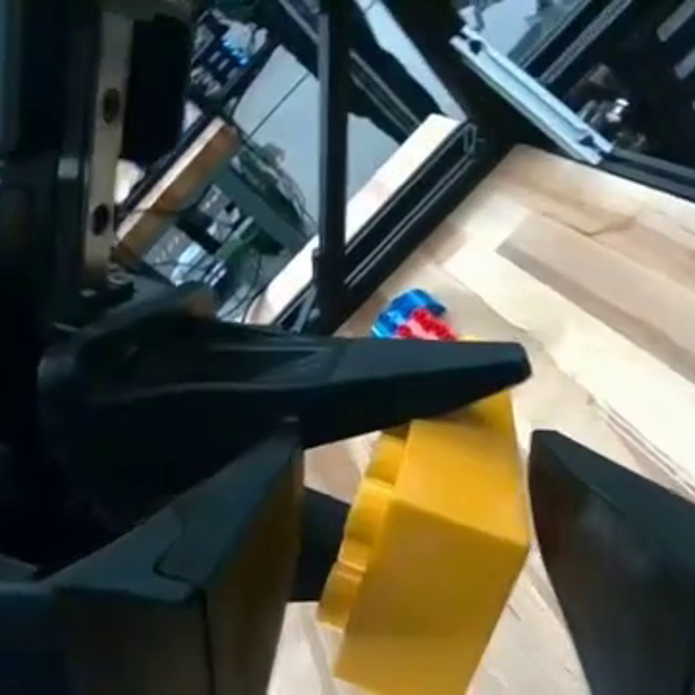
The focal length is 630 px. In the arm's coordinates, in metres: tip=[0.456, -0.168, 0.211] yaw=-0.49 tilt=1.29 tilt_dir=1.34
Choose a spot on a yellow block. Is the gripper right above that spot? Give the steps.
Yellow block: at (433, 531)
Spot straight below the gripper: (422, 462)
Offset right in the picture ≈ 0.010 m
Offset up in the picture ≈ -0.024 m
Picture right, in the arm's axes = (cos(yaw), sin(yaw)) = (cos(-0.49), sin(-0.49)) = (0.882, -0.471)
Picture up, in the arm's axes = (-sin(yaw), cos(yaw)) = (0.471, 0.882)
Move = offset right × picture right + offset up × picture up = 0.010 × (0.882, -0.471) + (-0.024) × (0.471, 0.882) = (-0.002, -0.026) m
Goal = tip + move = (0.456, -0.168) + (-0.002, -0.026) = (0.454, -0.194) m
Distance to move = √((-0.002)² + (-0.026)²) = 0.026 m
Lined up (within 0.02 m)? 0.026 ≥ 0.02, so no
